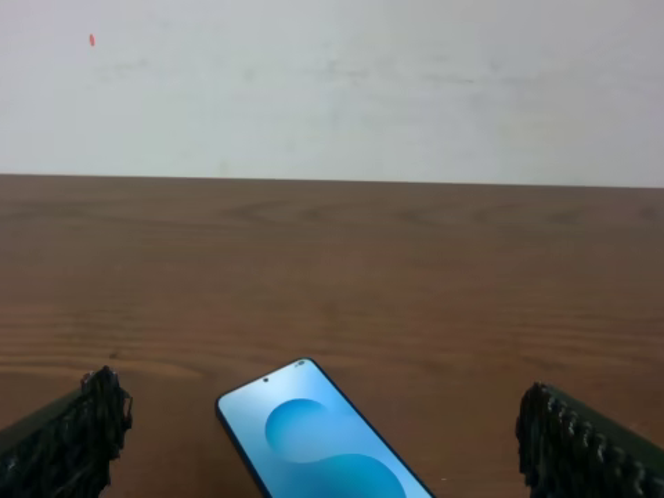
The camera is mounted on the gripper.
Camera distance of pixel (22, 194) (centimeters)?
~52.9 cm

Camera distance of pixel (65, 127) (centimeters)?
~55.4 cm

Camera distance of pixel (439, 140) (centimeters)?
~61.3 cm

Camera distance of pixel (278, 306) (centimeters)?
~38.5 cm

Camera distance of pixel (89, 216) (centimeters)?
~49.5 cm

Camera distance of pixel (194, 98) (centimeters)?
~55.4 cm

